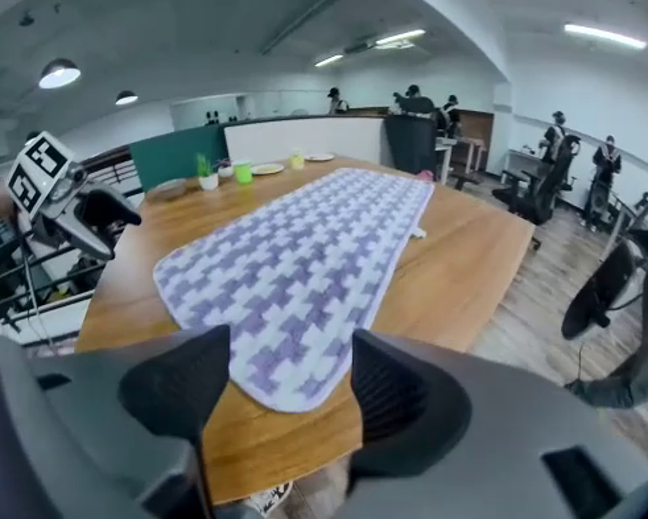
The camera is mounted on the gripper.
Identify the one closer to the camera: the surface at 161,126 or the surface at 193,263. The surface at 193,263
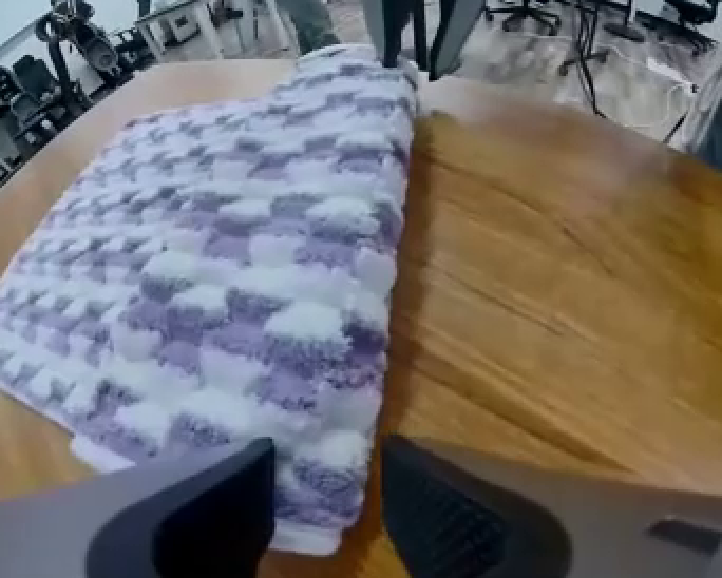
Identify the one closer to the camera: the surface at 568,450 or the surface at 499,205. The surface at 568,450
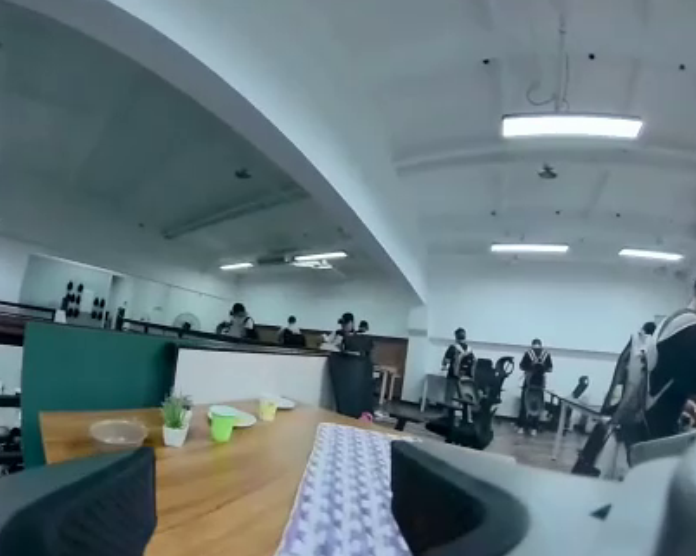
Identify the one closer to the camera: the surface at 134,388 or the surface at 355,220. The surface at 134,388
